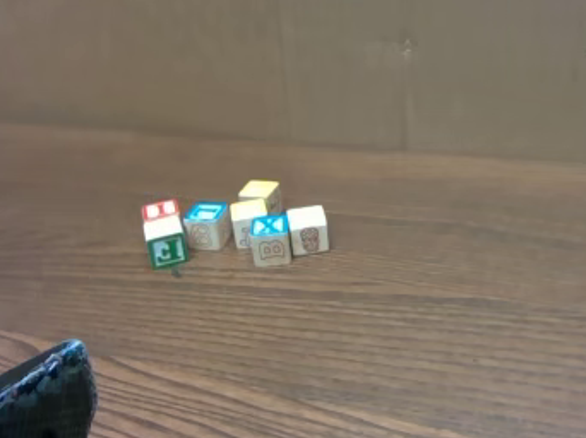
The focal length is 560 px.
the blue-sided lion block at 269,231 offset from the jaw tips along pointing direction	31.5 cm
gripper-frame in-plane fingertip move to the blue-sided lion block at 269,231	7.3 cm left; 16.2 cm down
